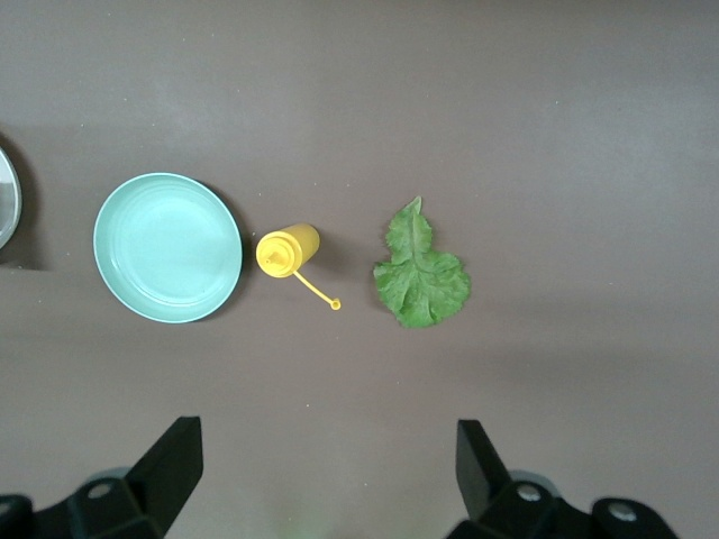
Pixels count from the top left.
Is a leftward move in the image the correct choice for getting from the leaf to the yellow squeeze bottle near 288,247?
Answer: yes
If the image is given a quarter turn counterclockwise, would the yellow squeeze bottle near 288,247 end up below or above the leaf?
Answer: below
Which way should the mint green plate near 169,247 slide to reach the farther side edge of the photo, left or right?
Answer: right
